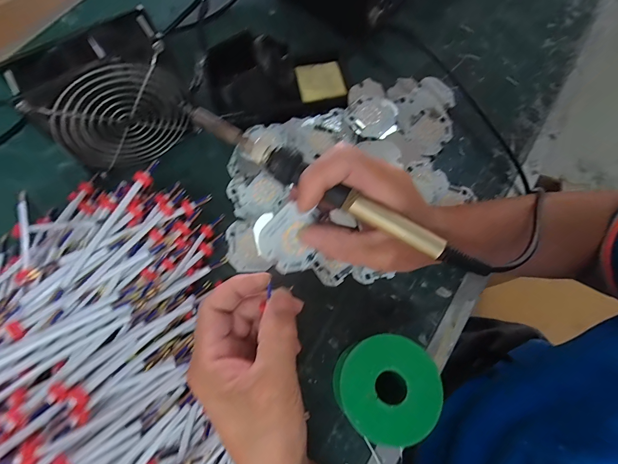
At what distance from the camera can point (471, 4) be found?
42.4 centimetres

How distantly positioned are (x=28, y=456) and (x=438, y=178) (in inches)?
15.28

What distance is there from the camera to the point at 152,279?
278 millimetres

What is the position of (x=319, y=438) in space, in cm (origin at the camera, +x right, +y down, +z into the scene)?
(0.9, 17.2, 27.8)

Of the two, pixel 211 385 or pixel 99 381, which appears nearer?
pixel 211 385

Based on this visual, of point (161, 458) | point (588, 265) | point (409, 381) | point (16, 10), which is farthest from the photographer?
point (16, 10)

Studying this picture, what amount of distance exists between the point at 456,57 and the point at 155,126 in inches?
13.91

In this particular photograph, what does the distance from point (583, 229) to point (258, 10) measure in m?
0.44

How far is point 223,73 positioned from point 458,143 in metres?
0.26

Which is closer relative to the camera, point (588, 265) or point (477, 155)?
point (588, 265)

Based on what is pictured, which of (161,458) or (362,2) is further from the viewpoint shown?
(362,2)

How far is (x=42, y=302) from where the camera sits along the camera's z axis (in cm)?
24.7

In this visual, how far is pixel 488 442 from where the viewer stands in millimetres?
257

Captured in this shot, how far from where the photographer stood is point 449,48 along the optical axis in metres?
0.41

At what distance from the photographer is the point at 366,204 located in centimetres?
19.8

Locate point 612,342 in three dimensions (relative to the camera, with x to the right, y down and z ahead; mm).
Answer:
(206, 75, 227)

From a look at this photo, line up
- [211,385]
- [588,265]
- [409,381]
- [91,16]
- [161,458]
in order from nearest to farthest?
[211,385]
[409,381]
[161,458]
[588,265]
[91,16]

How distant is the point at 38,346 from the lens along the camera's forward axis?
0.781 feet

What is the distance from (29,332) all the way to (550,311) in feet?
1.74

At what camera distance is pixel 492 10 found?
0.43 meters

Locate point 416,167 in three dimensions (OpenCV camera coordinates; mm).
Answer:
(113, -67, 350)

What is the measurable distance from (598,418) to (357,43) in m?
0.41

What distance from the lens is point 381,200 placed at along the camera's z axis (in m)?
0.20
